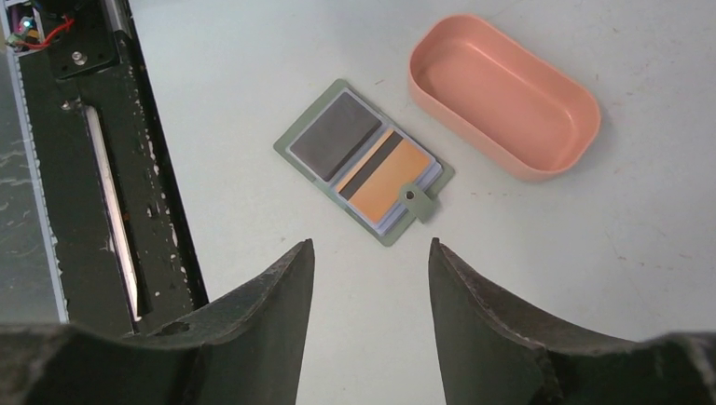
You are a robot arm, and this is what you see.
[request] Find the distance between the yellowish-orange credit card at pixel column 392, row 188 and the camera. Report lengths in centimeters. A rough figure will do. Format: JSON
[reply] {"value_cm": 40}
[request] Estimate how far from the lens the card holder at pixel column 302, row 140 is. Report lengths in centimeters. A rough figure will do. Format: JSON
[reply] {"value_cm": 42}
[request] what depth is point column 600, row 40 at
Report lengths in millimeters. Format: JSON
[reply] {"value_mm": 429}
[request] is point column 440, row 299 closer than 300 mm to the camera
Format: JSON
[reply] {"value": true}
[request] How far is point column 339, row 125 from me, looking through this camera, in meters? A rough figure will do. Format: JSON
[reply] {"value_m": 0.42}
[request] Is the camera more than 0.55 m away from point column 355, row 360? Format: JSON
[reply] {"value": false}
